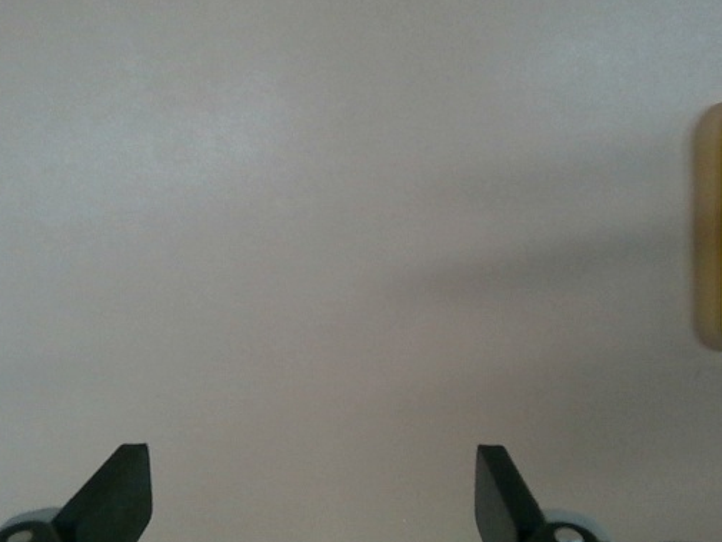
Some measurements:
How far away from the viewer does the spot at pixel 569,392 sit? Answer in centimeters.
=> 60
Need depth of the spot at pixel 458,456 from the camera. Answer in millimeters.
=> 614
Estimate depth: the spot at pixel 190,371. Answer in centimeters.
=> 60
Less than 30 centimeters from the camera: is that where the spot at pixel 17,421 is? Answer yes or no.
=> No.
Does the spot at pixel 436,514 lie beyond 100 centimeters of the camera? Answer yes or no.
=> No.
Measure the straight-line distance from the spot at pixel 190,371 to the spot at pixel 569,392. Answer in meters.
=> 0.41
